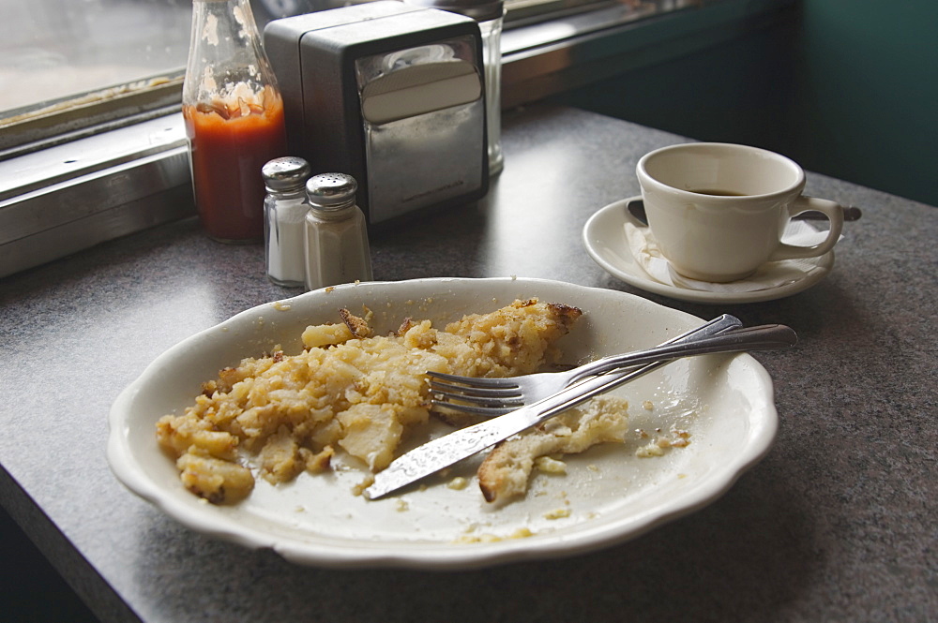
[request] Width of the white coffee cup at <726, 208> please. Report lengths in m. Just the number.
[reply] 0.08
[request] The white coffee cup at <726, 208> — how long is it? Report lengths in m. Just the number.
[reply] 0.11
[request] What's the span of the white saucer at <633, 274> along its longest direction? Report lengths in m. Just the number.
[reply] 0.14
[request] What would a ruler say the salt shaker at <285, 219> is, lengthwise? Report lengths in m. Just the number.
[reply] 0.08
